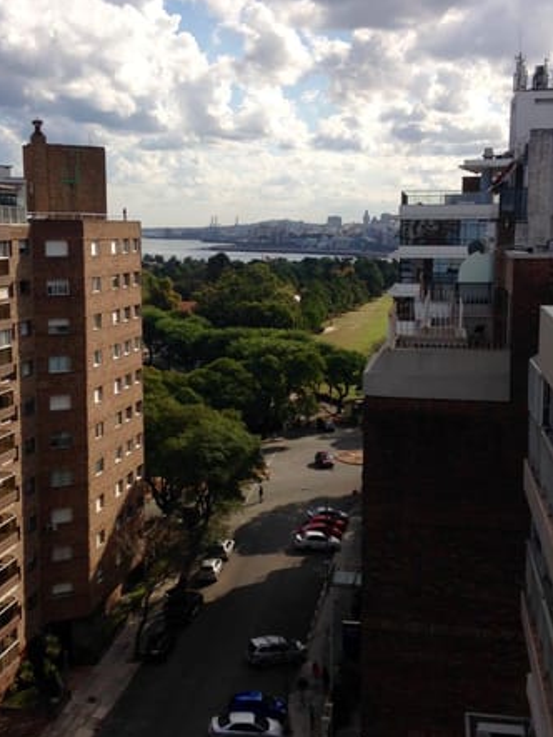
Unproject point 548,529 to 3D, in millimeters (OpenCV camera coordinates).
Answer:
(3170, 1869, 10263)

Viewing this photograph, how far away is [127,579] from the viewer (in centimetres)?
3946

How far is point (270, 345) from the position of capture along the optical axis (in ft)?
215

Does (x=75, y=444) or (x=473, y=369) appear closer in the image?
(x=473, y=369)

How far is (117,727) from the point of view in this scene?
2927 centimetres

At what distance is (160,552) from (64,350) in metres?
11.2

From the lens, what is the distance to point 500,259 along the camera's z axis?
796 inches

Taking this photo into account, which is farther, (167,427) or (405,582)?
(167,427)

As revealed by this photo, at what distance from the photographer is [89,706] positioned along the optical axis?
30539mm

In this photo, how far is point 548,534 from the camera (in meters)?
10.2

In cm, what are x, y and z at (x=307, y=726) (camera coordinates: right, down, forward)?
(101, 1172, 2898)

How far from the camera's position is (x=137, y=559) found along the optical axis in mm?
37936

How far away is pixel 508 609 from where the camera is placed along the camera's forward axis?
55.2 ft

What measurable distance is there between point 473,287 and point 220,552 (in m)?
23.5

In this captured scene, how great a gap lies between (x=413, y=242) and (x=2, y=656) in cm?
2257

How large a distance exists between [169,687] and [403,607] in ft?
56.0

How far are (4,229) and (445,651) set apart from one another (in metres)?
20.3

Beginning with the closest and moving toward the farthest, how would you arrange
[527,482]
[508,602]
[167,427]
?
[527,482], [508,602], [167,427]

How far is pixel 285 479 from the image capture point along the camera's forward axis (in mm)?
55022

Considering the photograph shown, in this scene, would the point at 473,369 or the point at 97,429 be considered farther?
the point at 97,429

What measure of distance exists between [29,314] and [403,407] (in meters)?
18.9

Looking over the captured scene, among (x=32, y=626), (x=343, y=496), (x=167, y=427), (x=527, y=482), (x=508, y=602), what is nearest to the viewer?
(x=527, y=482)

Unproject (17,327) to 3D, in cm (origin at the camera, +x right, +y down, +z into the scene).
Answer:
(-918, -145, 3071)
